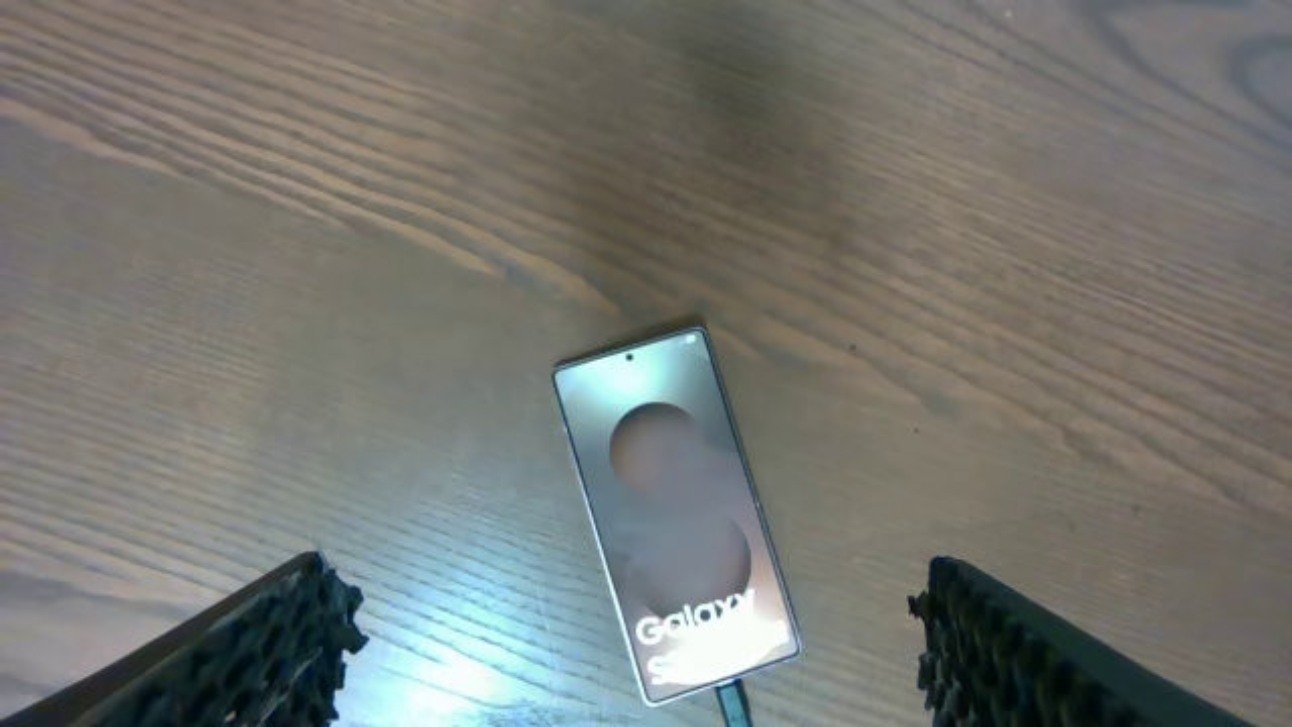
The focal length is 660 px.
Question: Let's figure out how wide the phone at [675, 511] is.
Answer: 7.8cm

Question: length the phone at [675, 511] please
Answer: 16.3cm

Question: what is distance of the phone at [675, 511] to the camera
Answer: 31.0cm

